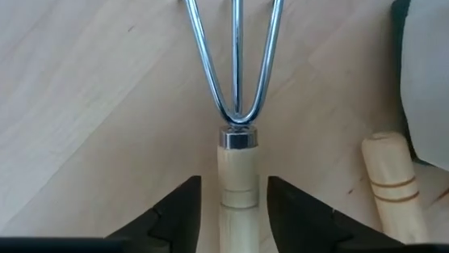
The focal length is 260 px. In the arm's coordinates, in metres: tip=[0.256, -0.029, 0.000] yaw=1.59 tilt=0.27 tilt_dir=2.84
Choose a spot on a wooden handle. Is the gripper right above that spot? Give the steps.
Wooden handle: pixel (237, 187)
Where the gripper would land: (233, 187)
Error right in the image ≈ 0.000 m
Error up in the image ≈ 0.001 m
Image right, in the arm's axes = (cos(yaw), sin(yaw)) = (cos(1.59), sin(1.59)) = (-0.019, 1.000)
Image up, in the arm's axes = (-sin(yaw), cos(yaw)) = (-1.000, -0.019)
Move = error right × image right + error up × image up = 0.000 × (-0.019, 1.000) + 0.001 × (-1.000, -0.019) = (-0.001, 0.000) m
Goal = tip + move = (0.256, -0.029) + (-0.001, 0.000) = (0.255, -0.029) m
Distance to move = √((-0.001)² + 0.000²) = 0.001 m
Lined up (within 0.02 m)? 0.001 < 0.02, so yes
